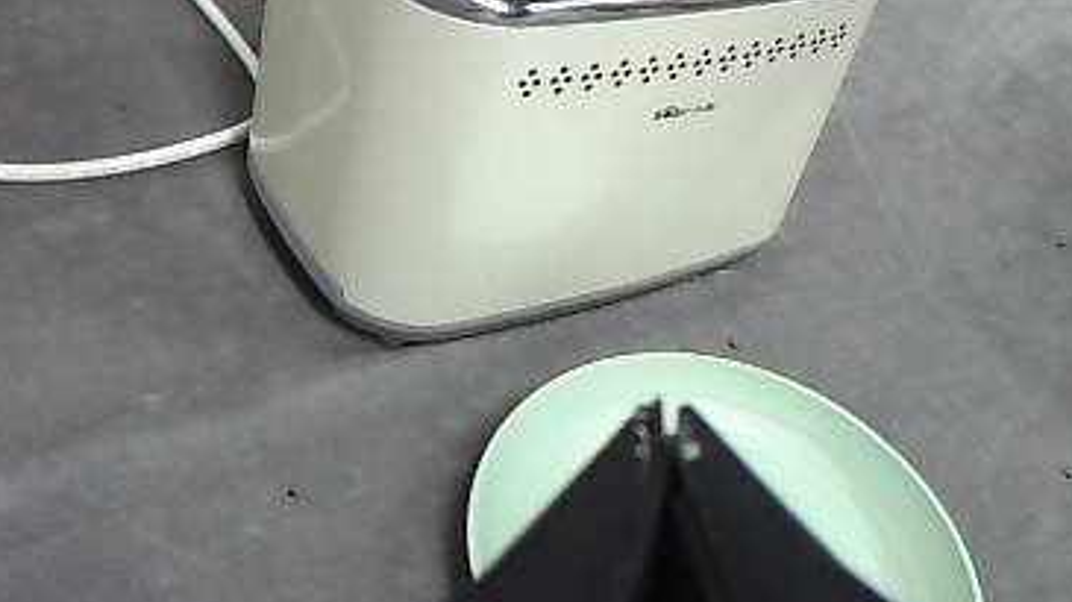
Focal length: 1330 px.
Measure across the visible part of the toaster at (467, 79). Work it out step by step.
Real span ≈ 24.4 cm
Edge pixels: (261, 58), (822, 116)
Span in the image = √((822 - 261)² + (116 - 58)²) = 564 px
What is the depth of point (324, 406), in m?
0.53
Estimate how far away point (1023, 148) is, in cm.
84.2
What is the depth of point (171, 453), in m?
0.49
